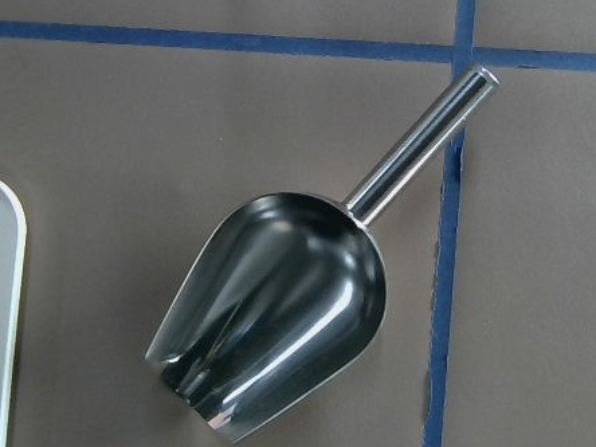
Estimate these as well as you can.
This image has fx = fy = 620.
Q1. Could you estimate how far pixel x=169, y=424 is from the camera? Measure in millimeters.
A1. It's about 369 millimeters away.

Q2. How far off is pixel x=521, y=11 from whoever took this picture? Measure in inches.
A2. 13.5 inches or so.

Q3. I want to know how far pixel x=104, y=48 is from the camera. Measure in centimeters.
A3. Roughly 36.9 centimeters.

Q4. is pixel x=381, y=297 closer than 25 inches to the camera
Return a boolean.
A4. true

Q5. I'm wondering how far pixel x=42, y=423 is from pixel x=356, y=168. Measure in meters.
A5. Straight line: 0.238 meters.

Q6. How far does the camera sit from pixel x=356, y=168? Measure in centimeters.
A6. Roughly 35.4 centimeters.

